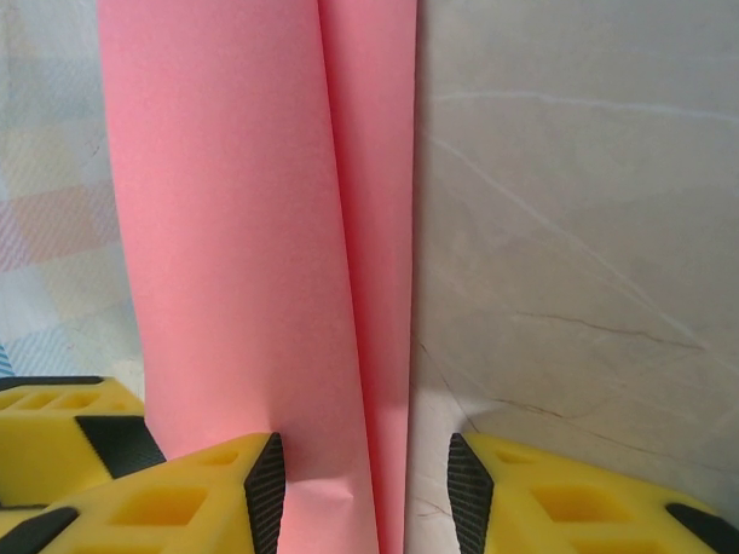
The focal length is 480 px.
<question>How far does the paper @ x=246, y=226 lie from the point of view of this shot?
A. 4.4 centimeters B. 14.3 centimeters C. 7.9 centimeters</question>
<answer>C. 7.9 centimeters</answer>
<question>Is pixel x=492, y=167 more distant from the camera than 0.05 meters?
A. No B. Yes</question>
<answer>B. Yes</answer>
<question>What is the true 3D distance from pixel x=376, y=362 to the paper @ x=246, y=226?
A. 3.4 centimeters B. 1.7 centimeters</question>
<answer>A. 3.4 centimeters</answer>
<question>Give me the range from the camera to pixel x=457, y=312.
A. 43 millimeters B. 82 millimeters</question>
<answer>B. 82 millimeters</answer>
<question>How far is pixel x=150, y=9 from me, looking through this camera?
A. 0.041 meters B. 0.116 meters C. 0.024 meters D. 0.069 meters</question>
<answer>D. 0.069 meters</answer>
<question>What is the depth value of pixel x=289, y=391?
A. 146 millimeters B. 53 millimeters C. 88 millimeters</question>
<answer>C. 88 millimeters</answer>
